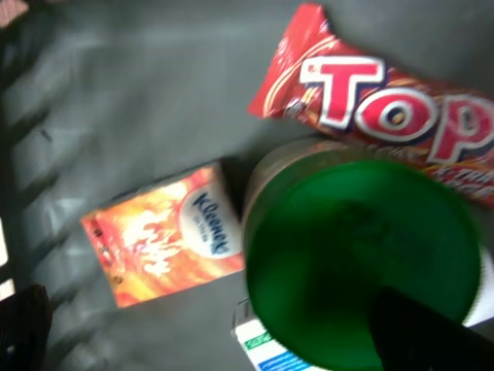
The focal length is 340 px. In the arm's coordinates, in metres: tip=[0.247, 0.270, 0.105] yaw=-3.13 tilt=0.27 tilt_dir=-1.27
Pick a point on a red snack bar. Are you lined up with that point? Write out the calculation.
Red snack bar: pixel (457, 133)
Spot straight below the gripper: (217, 234)
Offset right in the picture ≈ 0.101 m
Offset up in the picture ≈ 0.047 m
Picture right, in the arm's axes = (cos(yaw), sin(yaw)) = (cos(-3.13), sin(-3.13)) = (-1.000, -0.012)
Picture up, in the arm's axes = (-sin(yaw), cos(yaw)) = (0.012, -1.000)
Move = offset right · picture right + offset up · picture up = 0.101 · (-1.000, -0.012) + 0.047 · (0.012, -1.000) = (-0.100, -0.048) m
New position = tip + move = (0.247, 0.270) + (-0.100, -0.048) = (0.147, 0.222) m
Distance to move = √((-0.100)² + (-0.048)²) = 0.111 m
Lined up (within 0.02 m)? 0.111 ≥ 0.02, so no
